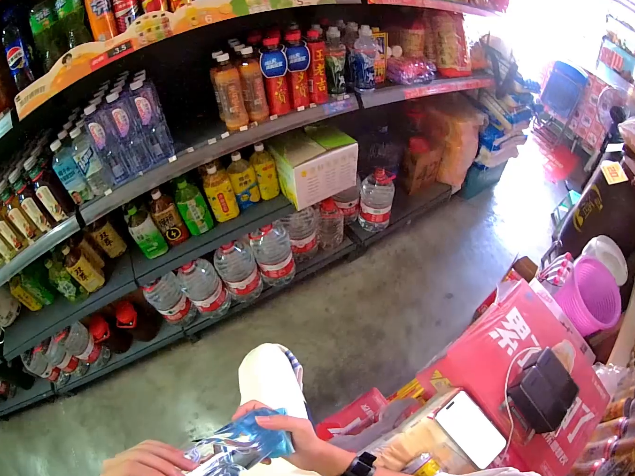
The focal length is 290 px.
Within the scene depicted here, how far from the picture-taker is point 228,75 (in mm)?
622

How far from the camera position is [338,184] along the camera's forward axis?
3.390 ft

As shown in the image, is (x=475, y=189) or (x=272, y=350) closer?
(x=272, y=350)

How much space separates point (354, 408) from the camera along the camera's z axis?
2.506 feet

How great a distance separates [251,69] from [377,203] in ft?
2.75

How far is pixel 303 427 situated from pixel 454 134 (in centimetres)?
157.2

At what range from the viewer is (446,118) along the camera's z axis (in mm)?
1373

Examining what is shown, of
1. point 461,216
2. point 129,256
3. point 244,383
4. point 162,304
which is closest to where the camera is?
point 244,383

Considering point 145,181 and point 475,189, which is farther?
point 475,189

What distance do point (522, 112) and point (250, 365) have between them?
1847 millimetres

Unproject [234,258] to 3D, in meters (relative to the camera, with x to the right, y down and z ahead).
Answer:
(-0.315, 0.077, 1.067)

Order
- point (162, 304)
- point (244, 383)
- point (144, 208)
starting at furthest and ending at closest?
point (162, 304)
point (144, 208)
point (244, 383)

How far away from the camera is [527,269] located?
3.647 ft

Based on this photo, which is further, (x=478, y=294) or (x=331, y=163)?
(x=478, y=294)

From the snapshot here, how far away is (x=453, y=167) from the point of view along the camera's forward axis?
154.0cm

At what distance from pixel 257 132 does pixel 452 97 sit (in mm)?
1136

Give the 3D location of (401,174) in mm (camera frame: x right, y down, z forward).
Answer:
(465, -354, 1530)

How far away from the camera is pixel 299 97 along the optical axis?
2.511 ft

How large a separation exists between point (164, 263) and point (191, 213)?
224 millimetres

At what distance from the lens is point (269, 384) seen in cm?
58.9

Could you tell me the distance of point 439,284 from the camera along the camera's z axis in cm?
139.8

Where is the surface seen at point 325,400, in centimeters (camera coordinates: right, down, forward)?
(3.3, 65.5, 103.4)

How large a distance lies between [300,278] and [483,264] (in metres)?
1.04
